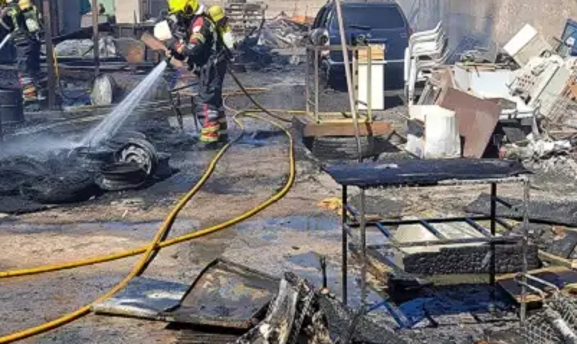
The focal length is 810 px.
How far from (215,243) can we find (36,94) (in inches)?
343

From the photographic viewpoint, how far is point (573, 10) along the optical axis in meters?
16.8

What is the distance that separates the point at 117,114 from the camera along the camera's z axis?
45.2 ft

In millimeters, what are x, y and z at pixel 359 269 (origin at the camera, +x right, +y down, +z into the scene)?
(622, 865, 7151)

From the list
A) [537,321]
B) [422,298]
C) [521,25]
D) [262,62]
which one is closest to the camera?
[537,321]

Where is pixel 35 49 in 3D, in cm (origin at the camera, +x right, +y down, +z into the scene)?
(-475, -230, 1503)

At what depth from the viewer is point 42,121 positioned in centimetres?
1374

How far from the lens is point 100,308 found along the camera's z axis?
6.25 metres

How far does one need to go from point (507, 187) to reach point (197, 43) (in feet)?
16.0

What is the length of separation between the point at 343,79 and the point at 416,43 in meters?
1.79

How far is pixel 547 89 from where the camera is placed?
41.5ft

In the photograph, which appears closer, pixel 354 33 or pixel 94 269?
pixel 94 269

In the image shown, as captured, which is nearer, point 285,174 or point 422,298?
point 422,298

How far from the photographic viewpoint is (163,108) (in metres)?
14.8

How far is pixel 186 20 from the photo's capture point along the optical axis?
12178 mm

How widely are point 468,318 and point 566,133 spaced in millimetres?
6287

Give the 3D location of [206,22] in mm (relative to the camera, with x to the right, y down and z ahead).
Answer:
(-1222, -2227, 11957)

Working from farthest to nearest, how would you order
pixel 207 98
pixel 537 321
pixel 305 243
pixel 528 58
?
pixel 528 58 → pixel 207 98 → pixel 305 243 → pixel 537 321

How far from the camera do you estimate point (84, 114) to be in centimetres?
1449

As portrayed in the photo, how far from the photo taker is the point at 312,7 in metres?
33.3

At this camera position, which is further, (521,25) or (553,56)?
(521,25)

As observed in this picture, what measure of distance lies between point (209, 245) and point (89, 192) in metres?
2.54

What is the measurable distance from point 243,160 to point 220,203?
232 centimetres
